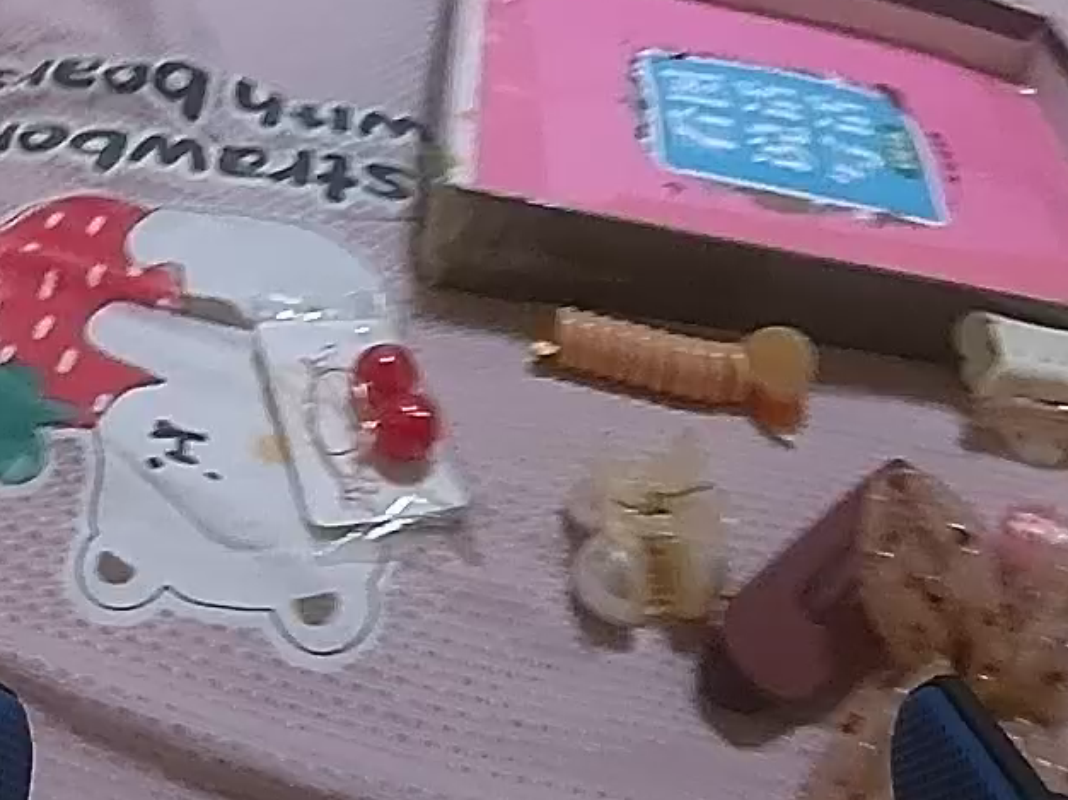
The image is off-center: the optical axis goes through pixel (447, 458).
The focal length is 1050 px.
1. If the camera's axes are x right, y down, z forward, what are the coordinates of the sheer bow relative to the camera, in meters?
(0.103, 0.049, 0.224)
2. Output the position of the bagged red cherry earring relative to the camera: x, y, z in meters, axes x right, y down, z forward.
(-0.016, 0.001, 0.263)
